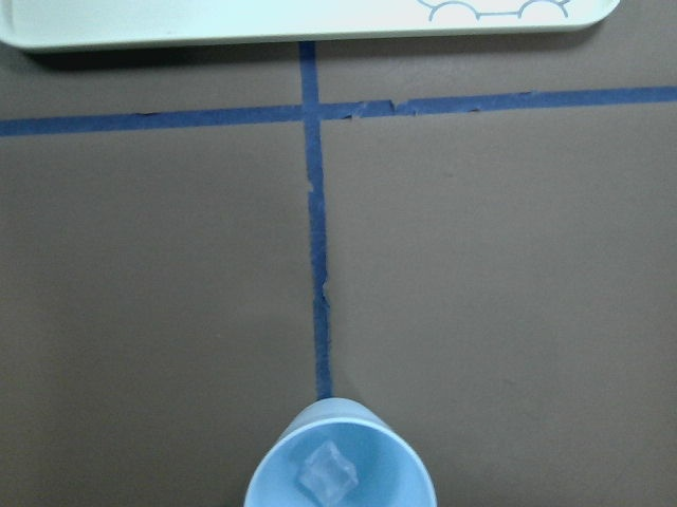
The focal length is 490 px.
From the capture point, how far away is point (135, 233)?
28.1 centimetres

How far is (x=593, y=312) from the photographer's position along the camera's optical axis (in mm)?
287

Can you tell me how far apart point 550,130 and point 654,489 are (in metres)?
0.219

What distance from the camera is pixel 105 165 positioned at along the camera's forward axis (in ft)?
0.926

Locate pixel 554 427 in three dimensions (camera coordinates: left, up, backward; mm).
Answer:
(-124, -101, -282)

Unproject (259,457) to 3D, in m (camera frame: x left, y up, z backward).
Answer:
(0.045, -0.116, -0.276)

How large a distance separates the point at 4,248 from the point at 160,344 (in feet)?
0.342

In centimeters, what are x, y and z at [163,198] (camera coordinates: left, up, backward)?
(10.2, 3.1, -28.2)

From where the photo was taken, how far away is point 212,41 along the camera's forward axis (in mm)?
284

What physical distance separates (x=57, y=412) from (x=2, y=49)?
0.698 feet

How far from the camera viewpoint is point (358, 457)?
0.268 meters

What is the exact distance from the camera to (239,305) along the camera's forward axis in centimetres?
28.0

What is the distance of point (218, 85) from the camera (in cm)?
28.7

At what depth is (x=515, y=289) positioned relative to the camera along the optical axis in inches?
11.27

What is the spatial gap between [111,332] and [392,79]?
219 millimetres

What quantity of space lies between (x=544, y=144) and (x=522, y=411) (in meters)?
0.158

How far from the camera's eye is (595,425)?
283mm

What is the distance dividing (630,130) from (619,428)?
0.580 feet
